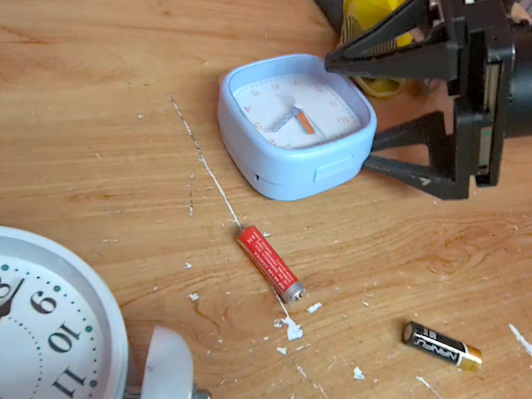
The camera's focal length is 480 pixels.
(1) How wide is the light blue alarm, for grasping purposes?
1: 4.1 inches
2: 2.1 inches
Solution: 1
(2) Could you estimate how far the red battery at (255, 244) is from the camera?
1: 2.6 inches
2: 10.9 inches
3: 5.4 inches
4: 1.3 inches
Solution: 2
(3) What's the distance to the black-gold battery at (421, 336) from the camera position?
1: 5.9 inches
2: 11.2 inches
Solution: 2
(4) How far is the light blue alarm from where the picture was taken?
1: 27.2 inches
2: 12.4 inches
3: 59.8 inches
4: 5.6 inches
Solution: 2
